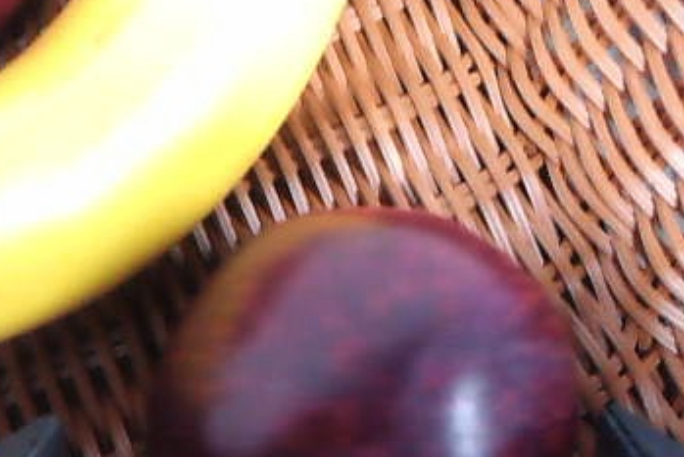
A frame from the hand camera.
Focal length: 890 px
left or right: gripper position relative to the basket at pixel (x=600, y=55) in the image?
=> left
Looking at the picture, would you say the red apple-like fruit at pixel (x=361, y=436) is left or right of the basket at pixel (x=600, y=55)?
=> left
Vertically in the image, from the basket at pixel (x=600, y=55) to the red apple-like fruit at pixel (x=361, y=436): up or down?
=> down
The basket at pixel (x=600, y=55) stays put while the red apple-like fruit at pixel (x=361, y=436) is moved to it. Is that move closer to the camera or farther from the camera?
=> farther
